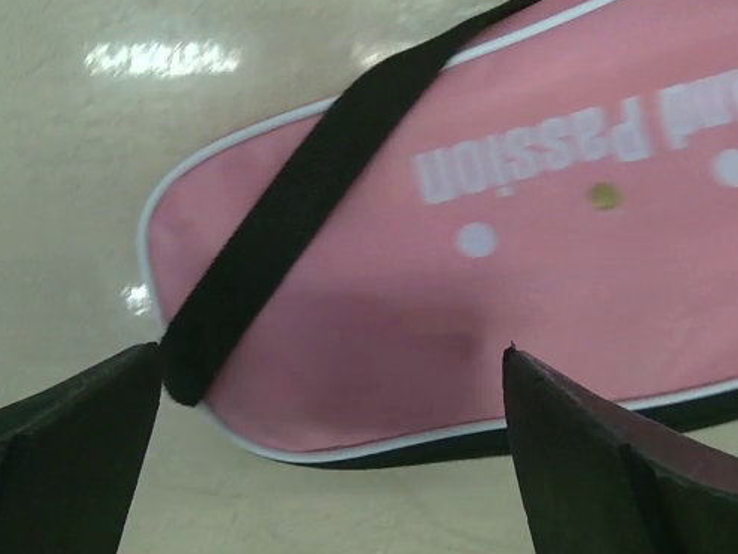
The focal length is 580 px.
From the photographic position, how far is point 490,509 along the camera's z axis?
232 millimetres

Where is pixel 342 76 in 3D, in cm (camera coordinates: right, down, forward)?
(-0.9, -6.5, 18.7)

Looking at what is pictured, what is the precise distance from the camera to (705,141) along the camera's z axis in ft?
0.590

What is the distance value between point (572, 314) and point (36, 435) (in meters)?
0.156

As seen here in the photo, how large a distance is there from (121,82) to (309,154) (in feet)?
0.216

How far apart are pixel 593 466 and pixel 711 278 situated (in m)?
0.126

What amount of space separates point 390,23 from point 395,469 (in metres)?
0.161

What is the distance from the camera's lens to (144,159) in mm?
190

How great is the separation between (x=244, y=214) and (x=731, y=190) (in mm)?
155

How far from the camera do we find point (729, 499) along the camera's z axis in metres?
0.059

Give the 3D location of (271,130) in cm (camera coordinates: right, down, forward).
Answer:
(-3.1, -4.7, 18.5)

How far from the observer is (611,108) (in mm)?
177

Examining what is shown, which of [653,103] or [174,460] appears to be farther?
[174,460]

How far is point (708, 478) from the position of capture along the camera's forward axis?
0.069 meters

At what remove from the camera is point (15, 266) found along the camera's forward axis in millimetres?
197

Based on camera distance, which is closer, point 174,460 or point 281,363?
point 281,363

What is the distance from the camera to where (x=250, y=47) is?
7.22 inches

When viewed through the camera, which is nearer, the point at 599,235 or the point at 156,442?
the point at 599,235

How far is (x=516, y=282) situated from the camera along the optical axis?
0.189m

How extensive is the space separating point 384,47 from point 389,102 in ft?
0.076

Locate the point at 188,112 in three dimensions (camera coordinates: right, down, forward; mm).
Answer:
(-59, -54, 187)
